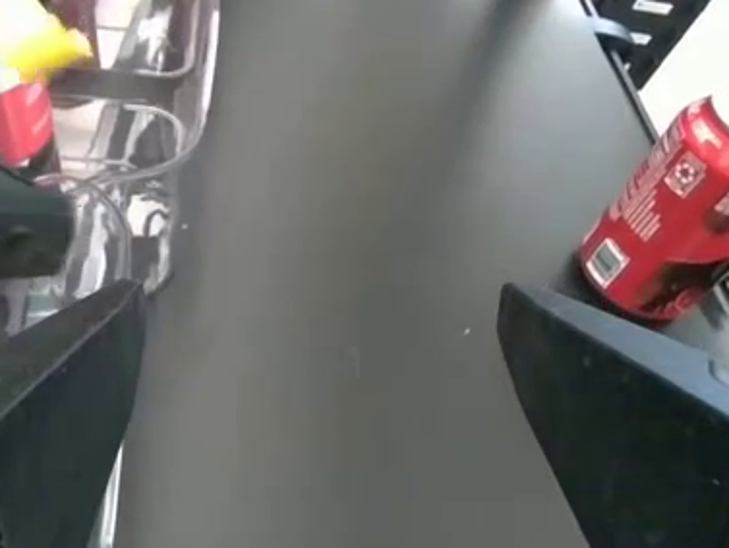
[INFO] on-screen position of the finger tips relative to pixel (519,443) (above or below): above
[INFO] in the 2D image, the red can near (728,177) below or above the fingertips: above
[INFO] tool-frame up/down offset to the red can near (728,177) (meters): down by 0.027
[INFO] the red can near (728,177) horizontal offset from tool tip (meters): right by 0.191
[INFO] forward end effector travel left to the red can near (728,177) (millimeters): 166
